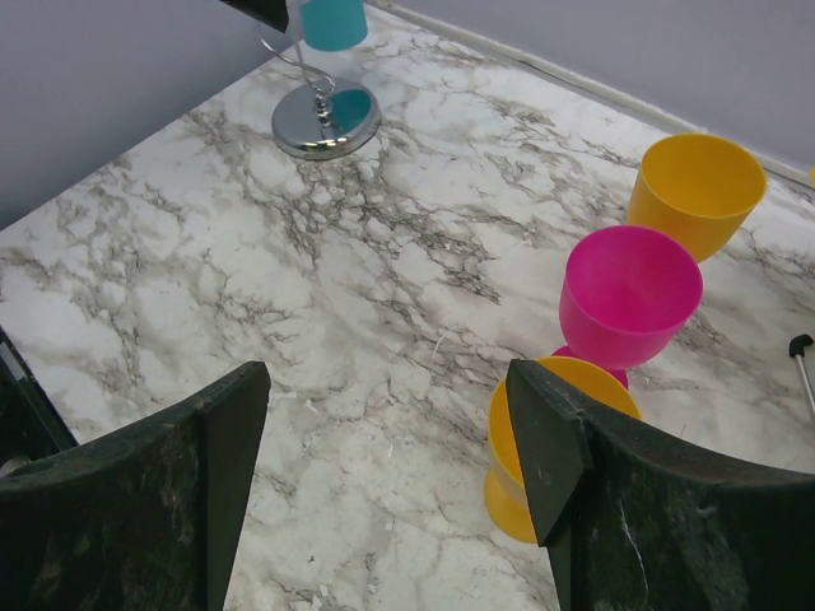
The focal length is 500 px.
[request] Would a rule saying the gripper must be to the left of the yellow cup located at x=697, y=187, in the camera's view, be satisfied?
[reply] yes
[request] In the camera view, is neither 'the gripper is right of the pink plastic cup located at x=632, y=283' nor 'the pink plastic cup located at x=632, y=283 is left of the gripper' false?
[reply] no
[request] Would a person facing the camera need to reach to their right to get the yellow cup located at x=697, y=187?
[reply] no
